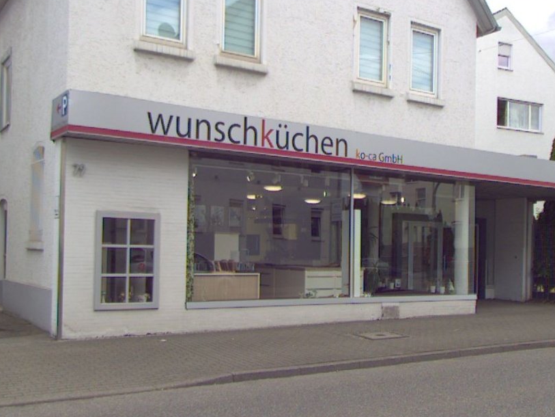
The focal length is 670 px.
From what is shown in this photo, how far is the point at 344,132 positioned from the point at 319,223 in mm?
6873

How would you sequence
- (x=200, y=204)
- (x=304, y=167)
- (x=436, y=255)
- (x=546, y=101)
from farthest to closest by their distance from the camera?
(x=546, y=101) → (x=436, y=255) → (x=200, y=204) → (x=304, y=167)

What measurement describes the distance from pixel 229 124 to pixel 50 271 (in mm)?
3631

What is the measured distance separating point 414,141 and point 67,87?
6901mm

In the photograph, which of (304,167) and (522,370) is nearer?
(522,370)

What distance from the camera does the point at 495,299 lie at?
681 inches

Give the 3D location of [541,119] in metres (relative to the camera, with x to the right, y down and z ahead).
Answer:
(13.67, -4.41, 35.31)

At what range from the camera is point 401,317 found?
1300cm

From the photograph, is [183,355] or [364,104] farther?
[364,104]

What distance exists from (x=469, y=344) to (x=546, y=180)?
6.80 meters

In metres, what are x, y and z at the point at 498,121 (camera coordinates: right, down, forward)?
(12.91, -4.88, 39.76)

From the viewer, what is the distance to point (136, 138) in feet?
35.6

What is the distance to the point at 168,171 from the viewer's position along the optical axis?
1113 cm

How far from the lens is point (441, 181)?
1666cm

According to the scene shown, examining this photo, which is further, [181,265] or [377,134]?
[377,134]

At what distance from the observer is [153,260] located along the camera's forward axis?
1087 centimetres

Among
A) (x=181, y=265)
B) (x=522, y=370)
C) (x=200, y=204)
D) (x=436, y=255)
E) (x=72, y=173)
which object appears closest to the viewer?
(x=522, y=370)

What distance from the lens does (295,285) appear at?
573 inches

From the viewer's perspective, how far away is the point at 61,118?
9.97m

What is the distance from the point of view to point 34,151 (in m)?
11.8

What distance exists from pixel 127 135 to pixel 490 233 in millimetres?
13019

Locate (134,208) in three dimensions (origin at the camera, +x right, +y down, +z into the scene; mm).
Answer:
(-2294, 9, 10698)

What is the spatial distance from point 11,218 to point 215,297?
4.61 m
